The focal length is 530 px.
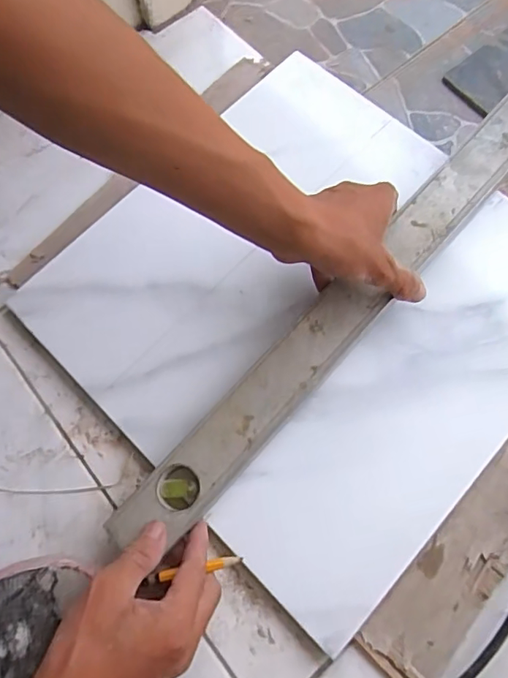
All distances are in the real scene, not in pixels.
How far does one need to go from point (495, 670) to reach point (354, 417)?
0.656 feet

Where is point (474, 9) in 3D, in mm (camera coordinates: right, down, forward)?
(294, -437, 669)

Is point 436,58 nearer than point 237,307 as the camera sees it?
No

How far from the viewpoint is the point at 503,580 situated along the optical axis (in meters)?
0.42

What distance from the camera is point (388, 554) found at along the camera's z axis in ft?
1.37

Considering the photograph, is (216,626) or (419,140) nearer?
(216,626)

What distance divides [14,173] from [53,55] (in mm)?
352

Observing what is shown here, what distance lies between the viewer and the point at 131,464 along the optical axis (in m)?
0.46

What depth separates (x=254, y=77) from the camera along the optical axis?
1.809 feet

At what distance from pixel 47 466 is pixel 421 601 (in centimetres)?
31.3

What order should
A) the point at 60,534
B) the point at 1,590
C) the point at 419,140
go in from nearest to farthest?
1. the point at 1,590
2. the point at 60,534
3. the point at 419,140

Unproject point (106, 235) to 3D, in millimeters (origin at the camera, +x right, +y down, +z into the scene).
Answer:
(-140, -99, 497)

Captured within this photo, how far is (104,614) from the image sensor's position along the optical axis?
13.37 inches

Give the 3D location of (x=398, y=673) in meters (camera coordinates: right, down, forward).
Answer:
(0.103, 0.237, 0.406)

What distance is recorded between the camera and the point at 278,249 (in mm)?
372

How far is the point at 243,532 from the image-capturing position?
431 mm

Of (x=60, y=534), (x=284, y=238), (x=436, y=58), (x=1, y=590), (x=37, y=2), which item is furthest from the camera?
(x=436, y=58)

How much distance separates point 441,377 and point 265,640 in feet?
0.80

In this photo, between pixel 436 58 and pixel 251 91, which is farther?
pixel 436 58

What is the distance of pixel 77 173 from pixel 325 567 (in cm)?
42.6

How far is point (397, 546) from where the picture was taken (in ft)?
1.37

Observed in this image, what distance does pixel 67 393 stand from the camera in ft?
1.56

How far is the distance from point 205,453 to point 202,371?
0.240 feet
